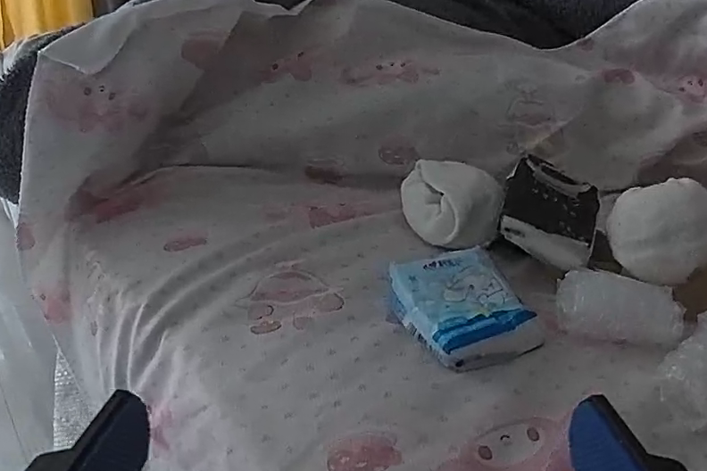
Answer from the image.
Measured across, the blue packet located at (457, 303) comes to 6 centimetres.
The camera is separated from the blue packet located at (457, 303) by 25 centimetres.
